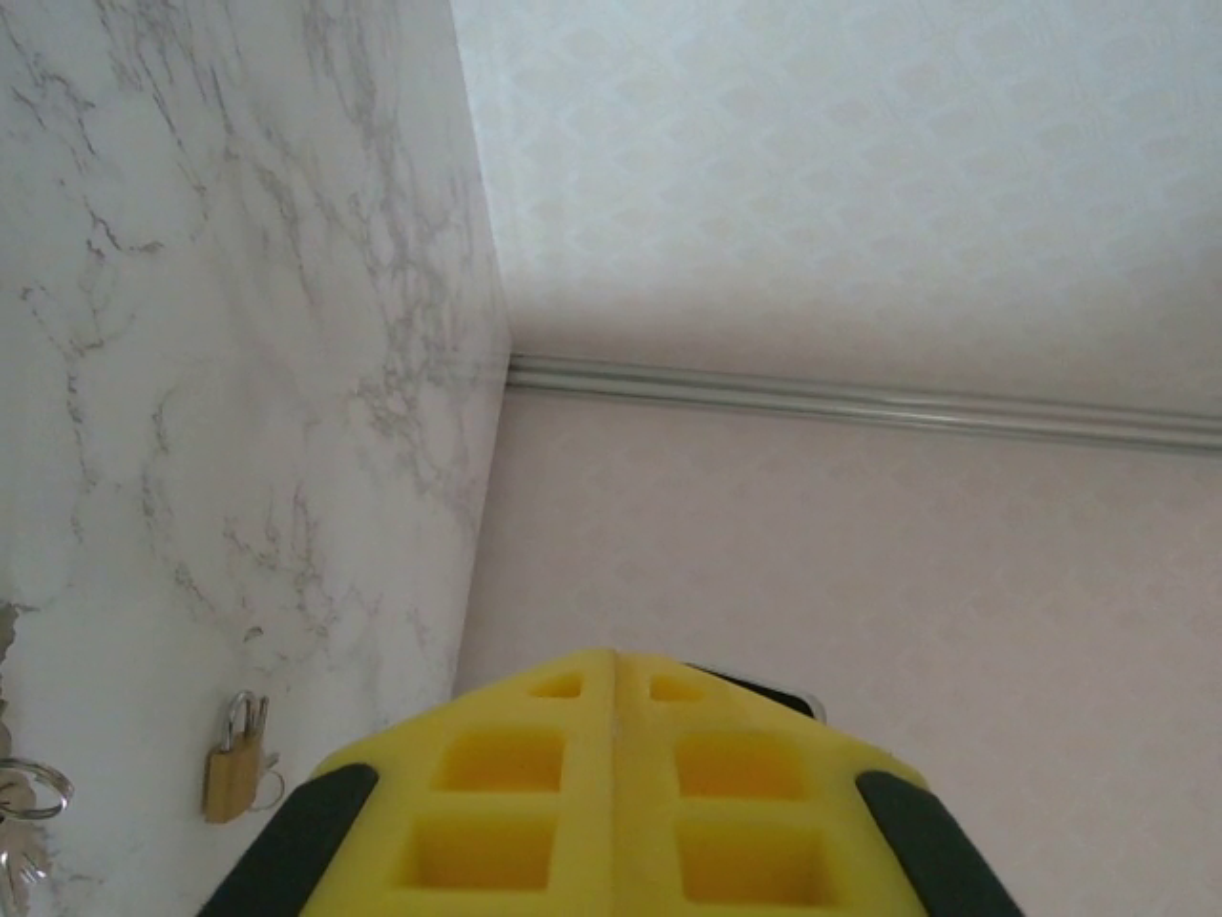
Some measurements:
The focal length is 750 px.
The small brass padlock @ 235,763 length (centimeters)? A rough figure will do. It comes to about 4 centimeters.
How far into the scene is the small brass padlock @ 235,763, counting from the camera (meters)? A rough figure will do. The small brass padlock @ 235,763 sits about 0.27 meters away.
